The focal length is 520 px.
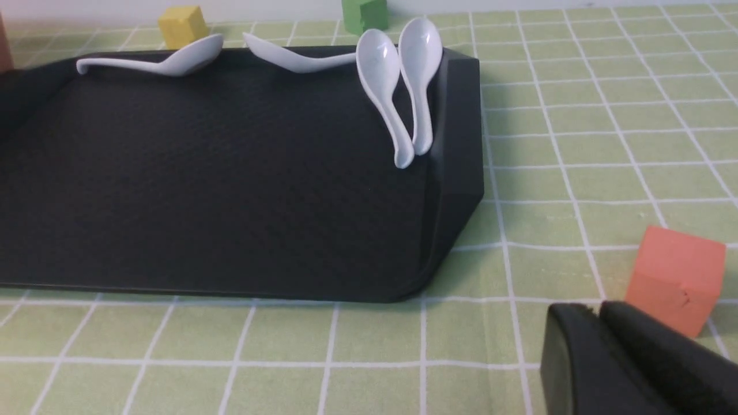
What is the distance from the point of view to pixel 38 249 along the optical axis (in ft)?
1.167

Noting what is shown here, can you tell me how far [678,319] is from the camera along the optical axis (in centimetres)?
26.1

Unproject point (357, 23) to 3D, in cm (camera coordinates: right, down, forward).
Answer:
(-2.5, -21.4, 57.9)

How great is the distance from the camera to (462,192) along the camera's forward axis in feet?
1.018

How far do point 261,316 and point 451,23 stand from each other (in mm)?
410

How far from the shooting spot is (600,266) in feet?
1.003

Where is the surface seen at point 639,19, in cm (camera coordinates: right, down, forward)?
(26.4, -20.1, 53.5)

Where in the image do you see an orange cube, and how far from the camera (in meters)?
(674, 276), 0.252 meters

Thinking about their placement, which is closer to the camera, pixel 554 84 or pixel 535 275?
pixel 535 275

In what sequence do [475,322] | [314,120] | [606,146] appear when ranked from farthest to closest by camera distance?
[314,120] > [606,146] > [475,322]

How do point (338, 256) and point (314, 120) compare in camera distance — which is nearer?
point (338, 256)

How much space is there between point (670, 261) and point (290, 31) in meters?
0.479

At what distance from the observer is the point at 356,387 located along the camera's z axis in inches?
10.36

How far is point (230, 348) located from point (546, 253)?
191 mm

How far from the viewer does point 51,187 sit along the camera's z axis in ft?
1.333

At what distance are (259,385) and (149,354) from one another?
0.069 meters

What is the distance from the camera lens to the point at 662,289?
0.839 ft

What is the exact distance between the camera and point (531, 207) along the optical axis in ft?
1.144
